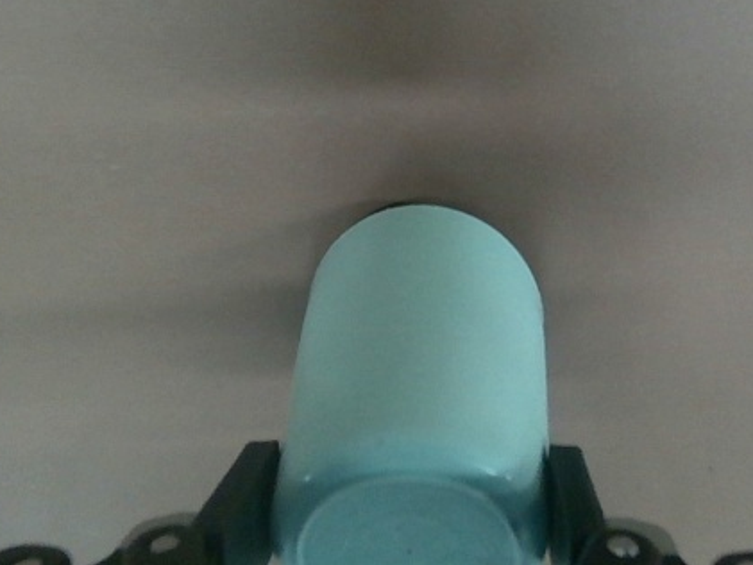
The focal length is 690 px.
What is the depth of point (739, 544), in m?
0.262
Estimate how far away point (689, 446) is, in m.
0.242
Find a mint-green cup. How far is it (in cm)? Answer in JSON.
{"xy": [410, 512], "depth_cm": 12.8}
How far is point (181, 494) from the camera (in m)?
0.247
